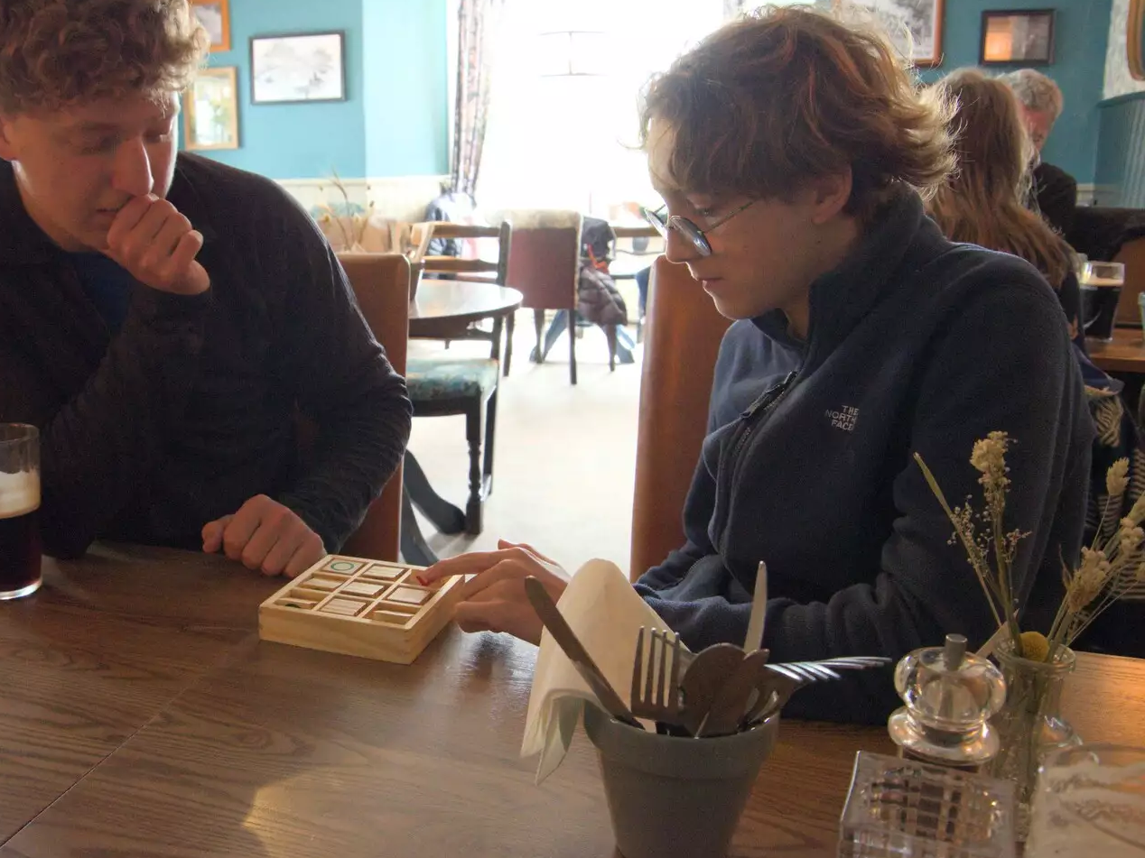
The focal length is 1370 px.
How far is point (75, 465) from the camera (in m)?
1.42
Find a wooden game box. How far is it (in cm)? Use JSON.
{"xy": [359, 609], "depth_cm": 114.9}
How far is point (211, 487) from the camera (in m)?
1.61
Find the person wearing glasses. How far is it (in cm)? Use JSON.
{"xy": [833, 366], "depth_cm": 119.5}
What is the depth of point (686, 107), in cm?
124.0
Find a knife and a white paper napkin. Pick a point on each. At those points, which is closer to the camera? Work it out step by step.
Knife: pixel (576, 650), depth: about 83.7 cm
White paper napkin: pixel (607, 646), depth: about 94.1 cm
Depths: 83.7 < 94.1
Answer: knife
